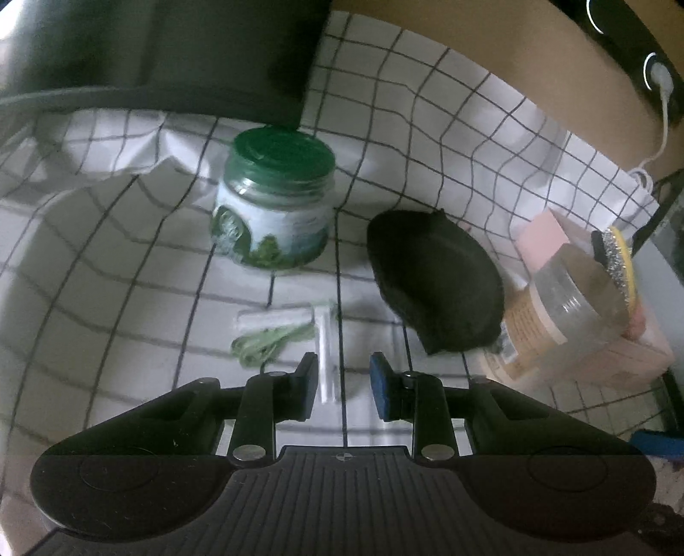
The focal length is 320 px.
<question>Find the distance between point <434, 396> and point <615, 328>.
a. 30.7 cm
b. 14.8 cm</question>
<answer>b</answer>
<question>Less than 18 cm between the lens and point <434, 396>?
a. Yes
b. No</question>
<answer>a</answer>
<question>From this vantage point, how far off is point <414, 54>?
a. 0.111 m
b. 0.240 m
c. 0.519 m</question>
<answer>b</answer>
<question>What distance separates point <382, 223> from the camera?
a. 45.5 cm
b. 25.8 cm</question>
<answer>b</answer>
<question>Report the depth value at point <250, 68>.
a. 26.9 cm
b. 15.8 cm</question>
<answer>b</answer>
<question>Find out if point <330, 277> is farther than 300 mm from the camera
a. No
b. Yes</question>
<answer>a</answer>
